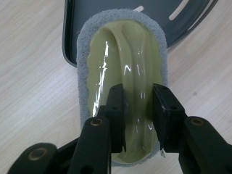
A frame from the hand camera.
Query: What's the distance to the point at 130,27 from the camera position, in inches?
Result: 3.9in or so.
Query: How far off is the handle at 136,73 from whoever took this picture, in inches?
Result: Maybe 3.8in.
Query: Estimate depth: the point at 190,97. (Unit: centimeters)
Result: Close to 25.1cm.
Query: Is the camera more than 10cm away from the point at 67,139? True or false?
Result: true
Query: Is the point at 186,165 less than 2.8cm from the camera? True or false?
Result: false
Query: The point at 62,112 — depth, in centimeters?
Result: The point at 62,112 sits about 23.7cm away.
